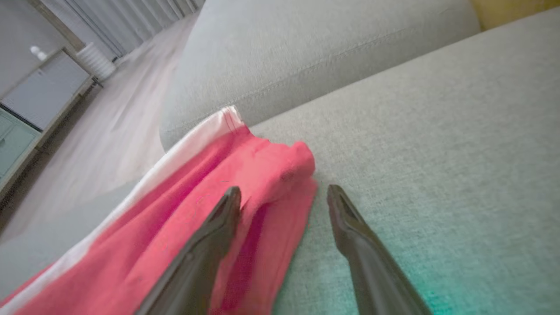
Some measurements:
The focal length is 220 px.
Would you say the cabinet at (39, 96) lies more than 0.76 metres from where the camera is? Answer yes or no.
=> Yes.
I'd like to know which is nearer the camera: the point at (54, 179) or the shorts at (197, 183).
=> The shorts at (197, 183).
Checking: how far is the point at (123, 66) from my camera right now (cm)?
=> 248.0 centimetres.
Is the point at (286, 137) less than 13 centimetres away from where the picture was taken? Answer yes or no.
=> No.
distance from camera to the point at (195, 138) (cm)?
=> 17.8 centimetres.
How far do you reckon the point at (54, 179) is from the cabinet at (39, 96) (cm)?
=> 85.1 centimetres.
